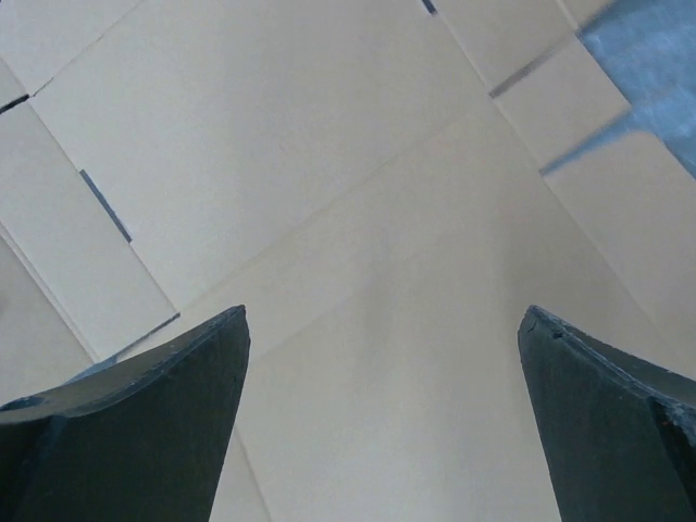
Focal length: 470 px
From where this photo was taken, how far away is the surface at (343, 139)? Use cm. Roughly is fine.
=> ~34 cm
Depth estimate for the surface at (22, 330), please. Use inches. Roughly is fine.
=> ~13 in
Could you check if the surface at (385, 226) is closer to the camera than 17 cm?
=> no
